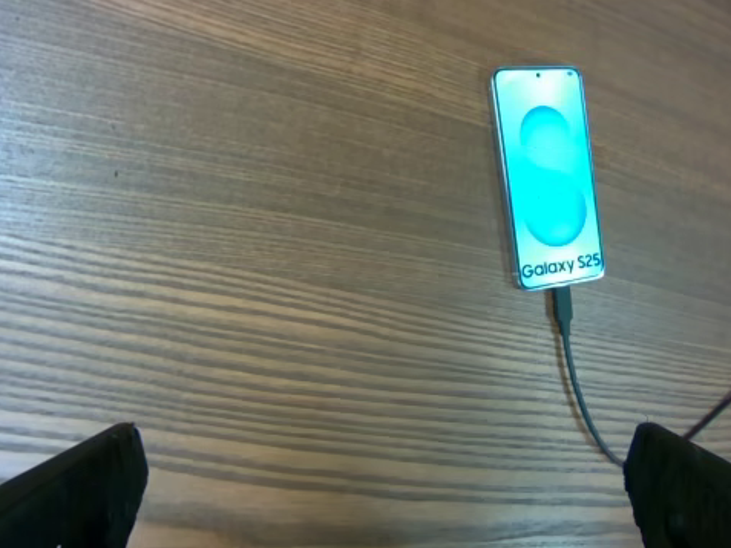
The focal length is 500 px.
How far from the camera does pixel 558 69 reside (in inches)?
12.87

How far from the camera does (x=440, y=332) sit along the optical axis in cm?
31.0

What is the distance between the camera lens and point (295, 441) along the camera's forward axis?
0.930ft

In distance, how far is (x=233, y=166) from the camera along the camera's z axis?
0.276 metres

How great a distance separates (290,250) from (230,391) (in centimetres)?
8.4

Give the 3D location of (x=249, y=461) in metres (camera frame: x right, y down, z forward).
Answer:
(-0.064, 0.103, 0.276)

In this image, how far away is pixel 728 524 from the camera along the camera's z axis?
0.218ft

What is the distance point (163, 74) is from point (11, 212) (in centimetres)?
10.1

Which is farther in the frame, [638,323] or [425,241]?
[638,323]

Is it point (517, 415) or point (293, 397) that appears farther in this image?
point (517, 415)

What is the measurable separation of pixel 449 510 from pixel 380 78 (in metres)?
0.272

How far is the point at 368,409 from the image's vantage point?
0.296 metres

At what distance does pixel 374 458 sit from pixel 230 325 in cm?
11.6

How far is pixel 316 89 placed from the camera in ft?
0.950

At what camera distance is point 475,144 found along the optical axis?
319 millimetres

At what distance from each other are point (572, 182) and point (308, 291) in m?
0.191

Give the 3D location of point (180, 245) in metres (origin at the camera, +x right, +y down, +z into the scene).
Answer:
(-0.098, -0.015, 0.267)

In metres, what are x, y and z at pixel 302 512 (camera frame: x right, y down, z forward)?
(-0.036, 0.136, 0.284)

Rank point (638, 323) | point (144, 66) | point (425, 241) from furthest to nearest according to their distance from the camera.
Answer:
point (638, 323)
point (425, 241)
point (144, 66)

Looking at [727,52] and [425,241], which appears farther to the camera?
[727,52]

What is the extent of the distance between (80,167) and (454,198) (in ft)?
0.681

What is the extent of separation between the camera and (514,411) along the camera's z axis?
1.065 feet

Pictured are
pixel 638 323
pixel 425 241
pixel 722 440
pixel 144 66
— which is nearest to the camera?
pixel 144 66
